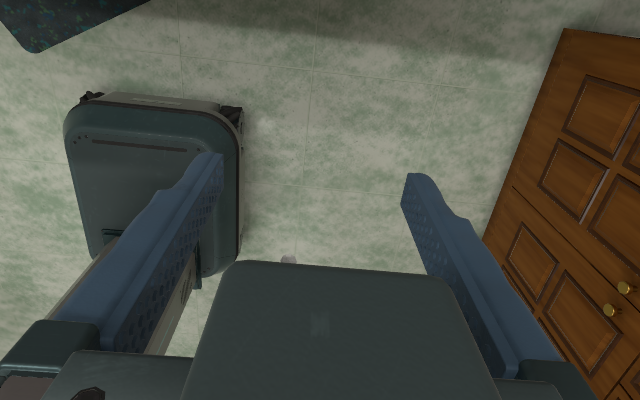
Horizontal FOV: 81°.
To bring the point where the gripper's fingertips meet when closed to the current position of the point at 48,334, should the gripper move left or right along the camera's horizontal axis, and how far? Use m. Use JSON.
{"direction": "left", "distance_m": 0.049}

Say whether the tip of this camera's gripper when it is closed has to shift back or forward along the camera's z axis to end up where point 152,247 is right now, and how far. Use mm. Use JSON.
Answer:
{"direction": "back", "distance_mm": 68}

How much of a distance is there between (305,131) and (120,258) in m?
1.166

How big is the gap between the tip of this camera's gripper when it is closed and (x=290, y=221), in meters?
1.244

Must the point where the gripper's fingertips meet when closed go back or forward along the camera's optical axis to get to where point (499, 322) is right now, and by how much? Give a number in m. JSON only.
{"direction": "back", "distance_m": 0.079}

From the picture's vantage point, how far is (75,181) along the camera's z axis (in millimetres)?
1032

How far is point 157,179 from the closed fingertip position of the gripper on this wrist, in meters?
0.972

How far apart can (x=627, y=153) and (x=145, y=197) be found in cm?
120.4

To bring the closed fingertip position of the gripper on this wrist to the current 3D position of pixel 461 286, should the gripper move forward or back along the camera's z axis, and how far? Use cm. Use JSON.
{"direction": "back", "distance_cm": 6.5}

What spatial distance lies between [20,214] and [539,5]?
1865 mm

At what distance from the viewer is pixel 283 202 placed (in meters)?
1.365

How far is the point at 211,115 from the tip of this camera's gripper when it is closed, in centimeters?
93.5

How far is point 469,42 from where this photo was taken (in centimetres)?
110.6

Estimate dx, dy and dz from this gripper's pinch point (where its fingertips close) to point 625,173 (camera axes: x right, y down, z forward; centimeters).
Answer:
(68.2, -5.0, 66.2)

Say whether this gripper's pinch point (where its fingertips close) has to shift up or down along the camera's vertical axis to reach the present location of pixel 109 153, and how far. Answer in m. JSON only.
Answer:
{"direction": "up", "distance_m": 0.115}

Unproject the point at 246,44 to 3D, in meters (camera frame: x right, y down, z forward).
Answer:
(-0.218, -0.461, 1.105)

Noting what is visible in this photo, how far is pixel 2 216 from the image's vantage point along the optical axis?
1.388m

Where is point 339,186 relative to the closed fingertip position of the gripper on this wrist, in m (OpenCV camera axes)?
(0.072, -0.039, 1.166)

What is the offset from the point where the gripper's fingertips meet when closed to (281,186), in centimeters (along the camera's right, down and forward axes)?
(-13.5, -3.9, 116.5)

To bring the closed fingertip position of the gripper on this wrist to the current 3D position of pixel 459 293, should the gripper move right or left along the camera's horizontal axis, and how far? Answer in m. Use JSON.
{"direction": "right", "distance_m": 0.041}
